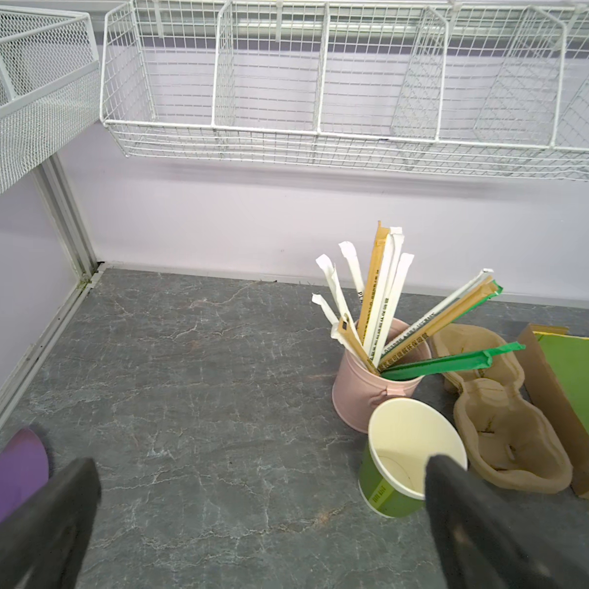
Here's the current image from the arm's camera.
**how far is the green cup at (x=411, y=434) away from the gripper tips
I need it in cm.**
roughly 33.0 cm

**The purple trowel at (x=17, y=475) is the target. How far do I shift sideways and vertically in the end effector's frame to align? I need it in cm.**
27.5 cm left, 26.8 cm down

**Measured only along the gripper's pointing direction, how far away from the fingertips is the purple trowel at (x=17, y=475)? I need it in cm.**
roughly 19.8 cm

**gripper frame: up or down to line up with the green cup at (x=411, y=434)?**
down

